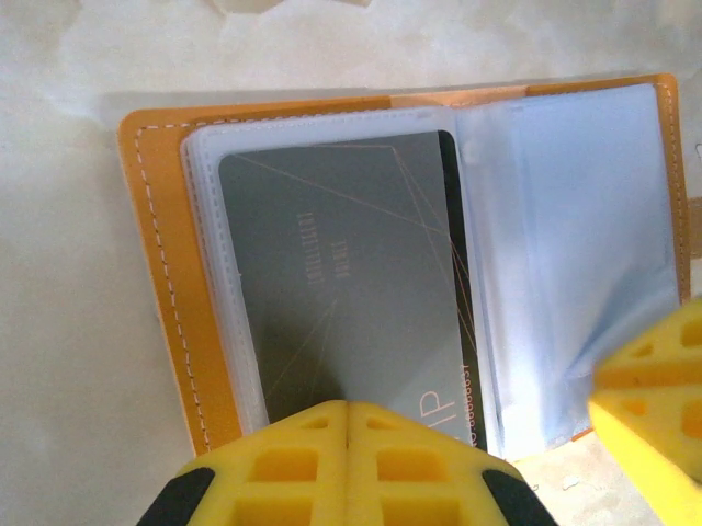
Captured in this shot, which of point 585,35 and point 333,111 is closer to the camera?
point 333,111

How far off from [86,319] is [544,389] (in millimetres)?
113

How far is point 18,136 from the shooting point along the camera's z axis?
7.9 cm

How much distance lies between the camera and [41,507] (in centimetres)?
8.3

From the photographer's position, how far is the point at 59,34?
0.08 m

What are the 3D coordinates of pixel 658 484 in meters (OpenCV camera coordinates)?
(0.069, 0.048, 0.094)

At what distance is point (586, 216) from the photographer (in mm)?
120

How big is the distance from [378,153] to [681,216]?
0.383ft

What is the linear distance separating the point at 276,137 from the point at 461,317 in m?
0.06

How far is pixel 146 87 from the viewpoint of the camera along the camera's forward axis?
86mm

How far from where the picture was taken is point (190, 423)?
87 millimetres

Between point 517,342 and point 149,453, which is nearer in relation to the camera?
point 149,453

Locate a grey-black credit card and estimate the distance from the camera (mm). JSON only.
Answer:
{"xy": [341, 285], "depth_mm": 93}

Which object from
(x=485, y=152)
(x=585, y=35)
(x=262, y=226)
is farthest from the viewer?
(x=585, y=35)

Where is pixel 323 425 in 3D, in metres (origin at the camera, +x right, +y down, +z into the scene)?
(-0.004, 0.030, 0.080)

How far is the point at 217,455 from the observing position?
0.07 meters

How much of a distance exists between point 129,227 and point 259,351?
3.6 centimetres

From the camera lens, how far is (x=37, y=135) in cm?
8.0
